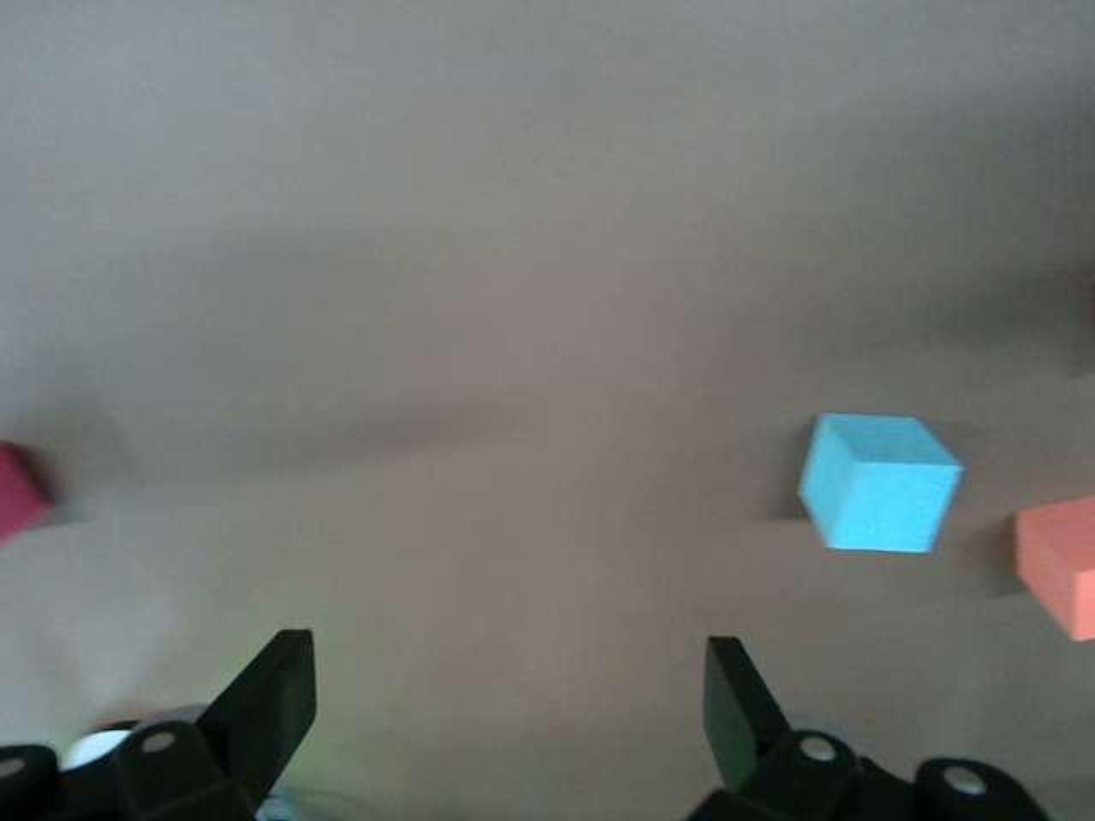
further back: the red block @ (14, 488) or the blue block @ (876, 484) - the red block
viewer distance to the orange block @ (1061, 567) - 40.4 centimetres
the blue block @ (876, 484) width across - 9.3 centimetres
